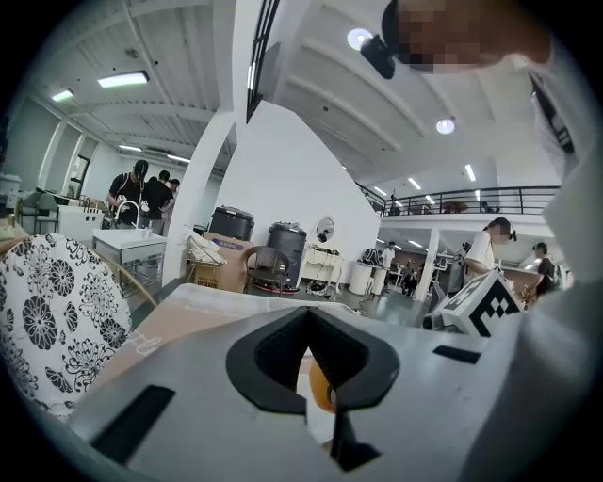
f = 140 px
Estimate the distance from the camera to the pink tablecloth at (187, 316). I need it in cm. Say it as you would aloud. Twenty-five centimetres.
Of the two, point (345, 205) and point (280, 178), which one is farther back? Point (345, 205).
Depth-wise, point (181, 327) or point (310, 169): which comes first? Point (181, 327).
